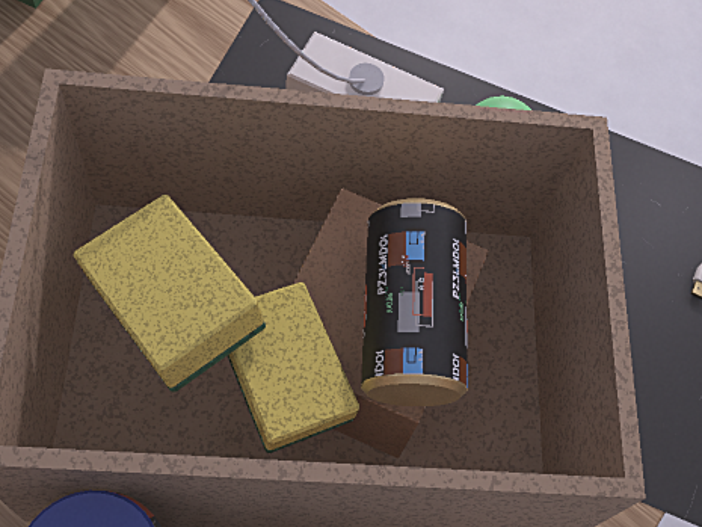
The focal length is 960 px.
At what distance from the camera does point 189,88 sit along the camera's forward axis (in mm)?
639

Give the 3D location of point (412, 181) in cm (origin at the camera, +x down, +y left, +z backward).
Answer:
(-6.2, -4.7, -73.1)

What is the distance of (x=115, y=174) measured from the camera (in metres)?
0.74

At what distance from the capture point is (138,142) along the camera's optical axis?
0.69 meters

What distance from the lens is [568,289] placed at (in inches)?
27.13

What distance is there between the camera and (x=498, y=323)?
0.77m

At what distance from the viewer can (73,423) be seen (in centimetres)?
70.7

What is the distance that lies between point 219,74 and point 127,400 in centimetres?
30.3

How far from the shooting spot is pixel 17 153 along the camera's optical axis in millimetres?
799

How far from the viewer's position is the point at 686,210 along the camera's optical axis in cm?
83.6

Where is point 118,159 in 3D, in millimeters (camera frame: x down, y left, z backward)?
(-77, 172, -716)

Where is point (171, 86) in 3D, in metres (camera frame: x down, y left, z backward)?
(-0.117, 0.119, -0.638)

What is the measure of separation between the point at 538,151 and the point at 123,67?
14.99 inches

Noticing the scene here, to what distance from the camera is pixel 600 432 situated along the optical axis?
0.60 m
